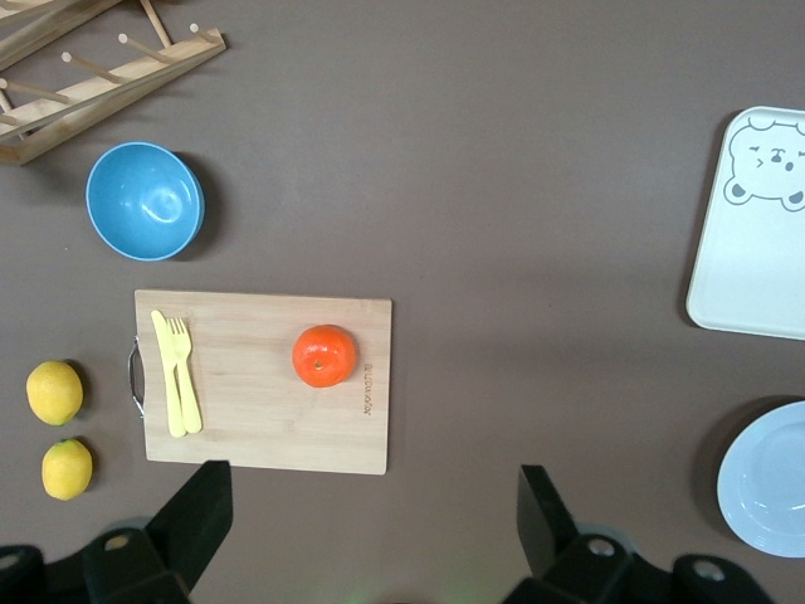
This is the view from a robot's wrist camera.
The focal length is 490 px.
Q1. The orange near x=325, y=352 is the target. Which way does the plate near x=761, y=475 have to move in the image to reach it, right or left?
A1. left

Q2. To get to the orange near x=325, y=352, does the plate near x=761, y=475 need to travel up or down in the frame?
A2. up

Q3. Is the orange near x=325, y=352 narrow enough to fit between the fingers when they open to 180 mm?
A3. yes

